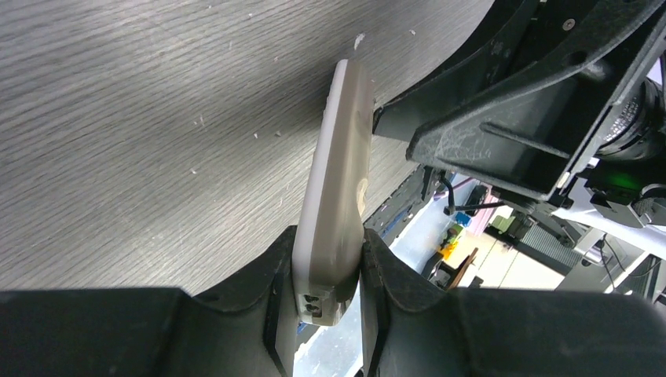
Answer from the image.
what is distance of the spot at (31, 114) to the camera
Use cm. Answer in JSON.

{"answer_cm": 9}

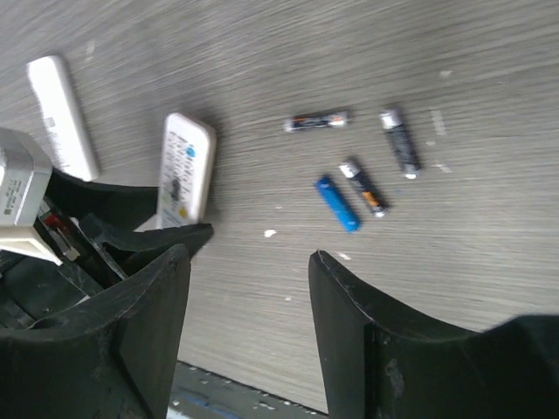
what is distance of the spot at (413, 299) to the camera
Use cm. Answer in JSON.

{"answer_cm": 27}

